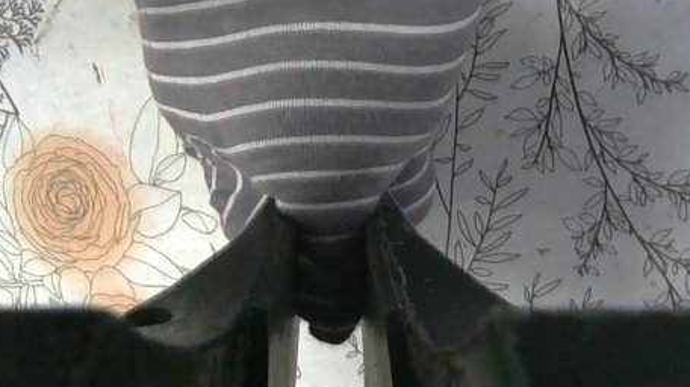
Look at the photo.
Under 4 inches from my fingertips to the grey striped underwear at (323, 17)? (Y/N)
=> Y.
